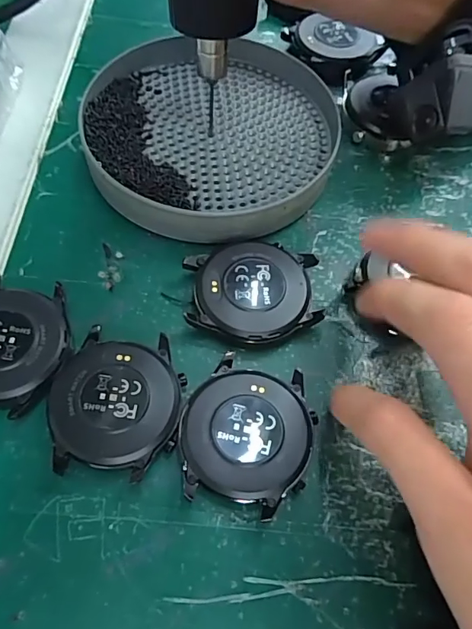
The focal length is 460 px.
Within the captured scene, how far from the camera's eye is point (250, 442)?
149mm

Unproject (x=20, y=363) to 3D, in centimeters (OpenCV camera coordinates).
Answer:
(-7.5, 1.7, 15.7)

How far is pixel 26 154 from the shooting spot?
219 millimetres

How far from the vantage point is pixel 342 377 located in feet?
0.578

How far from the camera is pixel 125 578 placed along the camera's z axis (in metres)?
0.135

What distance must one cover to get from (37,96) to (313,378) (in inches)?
7.70

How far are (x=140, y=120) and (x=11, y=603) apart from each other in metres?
0.201

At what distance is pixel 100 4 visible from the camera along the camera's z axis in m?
0.283

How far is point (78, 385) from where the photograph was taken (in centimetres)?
15.5

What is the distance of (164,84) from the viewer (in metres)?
0.238

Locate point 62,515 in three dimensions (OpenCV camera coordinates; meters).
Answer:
(-0.057, 0.065, 0.143)

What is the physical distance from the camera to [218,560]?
141 millimetres

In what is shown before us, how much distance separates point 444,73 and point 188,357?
15.2 centimetres

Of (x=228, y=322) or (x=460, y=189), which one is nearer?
(x=228, y=322)

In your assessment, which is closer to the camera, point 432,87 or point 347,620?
point 347,620

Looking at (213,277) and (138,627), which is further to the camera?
(213,277)

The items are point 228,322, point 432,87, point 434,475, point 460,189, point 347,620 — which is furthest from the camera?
point 460,189

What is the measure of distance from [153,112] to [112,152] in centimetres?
3.8

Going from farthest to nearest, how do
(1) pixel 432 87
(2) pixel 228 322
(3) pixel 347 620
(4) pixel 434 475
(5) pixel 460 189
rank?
(5) pixel 460 189, (1) pixel 432 87, (2) pixel 228 322, (3) pixel 347 620, (4) pixel 434 475

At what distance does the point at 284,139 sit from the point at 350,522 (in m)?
0.168

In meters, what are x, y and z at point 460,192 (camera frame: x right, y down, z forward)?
(0.106, -0.056, 0.228)

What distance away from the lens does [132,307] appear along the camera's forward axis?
18.4cm

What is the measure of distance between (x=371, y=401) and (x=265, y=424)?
39mm
